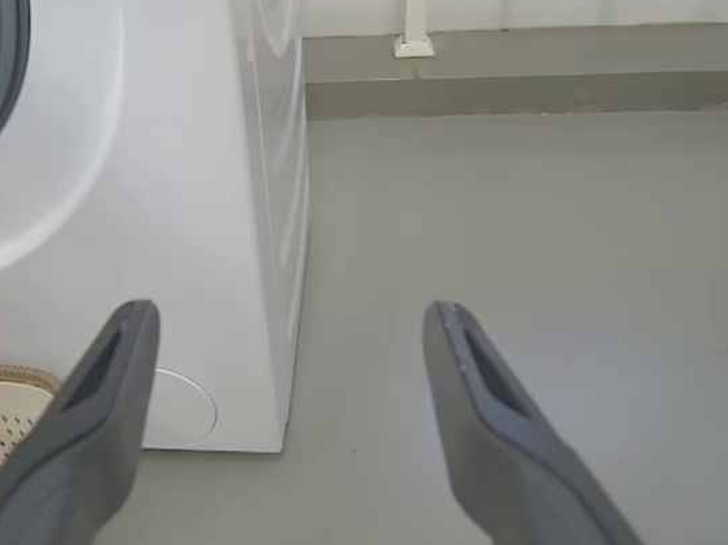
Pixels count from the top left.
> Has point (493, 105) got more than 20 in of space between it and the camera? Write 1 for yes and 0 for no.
1
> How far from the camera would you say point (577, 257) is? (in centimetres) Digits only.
85.7
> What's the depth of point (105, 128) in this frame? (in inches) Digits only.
15.7
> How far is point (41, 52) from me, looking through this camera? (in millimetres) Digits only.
380
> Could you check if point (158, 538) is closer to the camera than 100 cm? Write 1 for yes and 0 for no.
1
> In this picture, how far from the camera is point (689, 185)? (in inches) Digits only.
38.9
